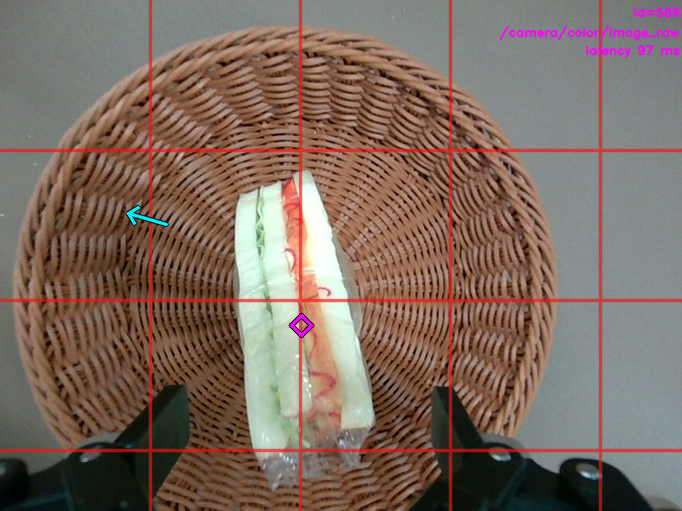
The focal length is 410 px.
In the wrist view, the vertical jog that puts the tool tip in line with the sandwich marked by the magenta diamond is 2 cm up.
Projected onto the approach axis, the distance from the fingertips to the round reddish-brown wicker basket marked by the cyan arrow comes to 10 cm.
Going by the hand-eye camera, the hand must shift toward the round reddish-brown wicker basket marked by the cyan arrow up.
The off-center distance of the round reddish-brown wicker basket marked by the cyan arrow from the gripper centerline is 12 cm to the left.
